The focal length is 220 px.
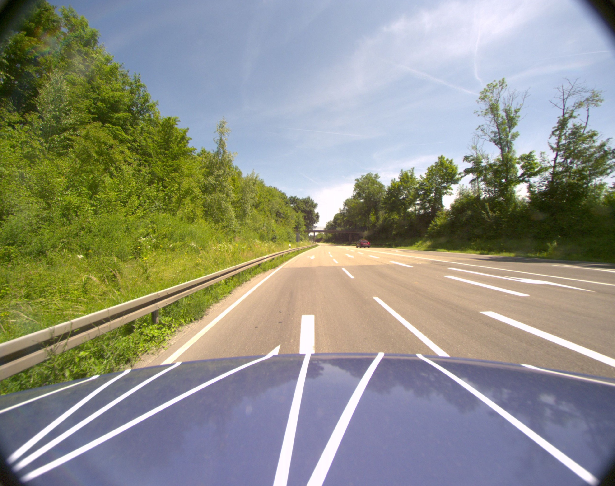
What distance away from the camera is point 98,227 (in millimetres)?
8140

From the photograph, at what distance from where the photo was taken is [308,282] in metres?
8.79

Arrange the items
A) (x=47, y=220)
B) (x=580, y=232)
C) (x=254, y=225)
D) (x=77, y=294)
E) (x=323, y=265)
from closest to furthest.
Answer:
1. (x=77, y=294)
2. (x=47, y=220)
3. (x=323, y=265)
4. (x=580, y=232)
5. (x=254, y=225)

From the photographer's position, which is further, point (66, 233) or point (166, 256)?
point (166, 256)

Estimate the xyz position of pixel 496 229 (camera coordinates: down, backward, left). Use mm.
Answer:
(-1683, -22804, -19855)

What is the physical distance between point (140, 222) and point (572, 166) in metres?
30.9

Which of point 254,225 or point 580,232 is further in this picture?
point 254,225

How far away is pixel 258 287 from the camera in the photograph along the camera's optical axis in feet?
26.2

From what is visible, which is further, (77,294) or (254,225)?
(254,225)

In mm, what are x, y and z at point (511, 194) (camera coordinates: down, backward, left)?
(-5385, -22754, -21324)

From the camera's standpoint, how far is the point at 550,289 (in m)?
6.30

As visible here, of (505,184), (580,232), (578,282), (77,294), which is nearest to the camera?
(77,294)

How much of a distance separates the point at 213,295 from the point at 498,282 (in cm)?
938

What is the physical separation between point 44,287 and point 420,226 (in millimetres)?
42863

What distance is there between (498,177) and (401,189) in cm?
1824

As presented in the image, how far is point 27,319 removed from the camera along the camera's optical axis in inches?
159

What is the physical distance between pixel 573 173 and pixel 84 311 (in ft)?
96.0

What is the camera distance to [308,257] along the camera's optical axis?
841 inches

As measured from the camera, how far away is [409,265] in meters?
12.7

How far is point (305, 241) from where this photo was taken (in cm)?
7779

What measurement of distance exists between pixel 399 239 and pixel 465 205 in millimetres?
18984

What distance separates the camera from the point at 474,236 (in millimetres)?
25243

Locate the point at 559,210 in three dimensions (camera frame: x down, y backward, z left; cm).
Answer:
(-282, -1751, -2035)
